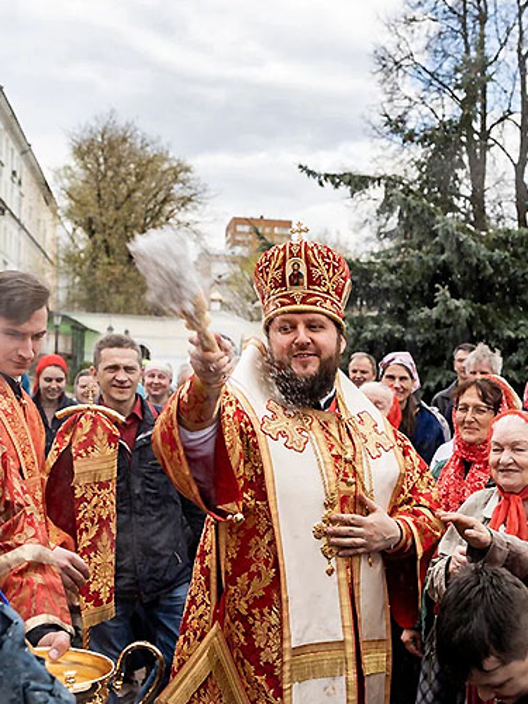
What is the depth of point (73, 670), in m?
2.730
